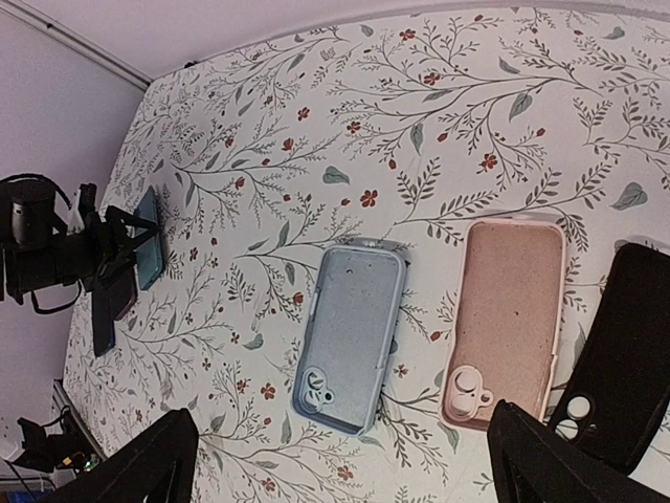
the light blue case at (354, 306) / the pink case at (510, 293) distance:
4.9 inches
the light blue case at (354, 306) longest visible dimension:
6.0 inches
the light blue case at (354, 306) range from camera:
11.4 inches
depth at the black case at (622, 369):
6.9 inches
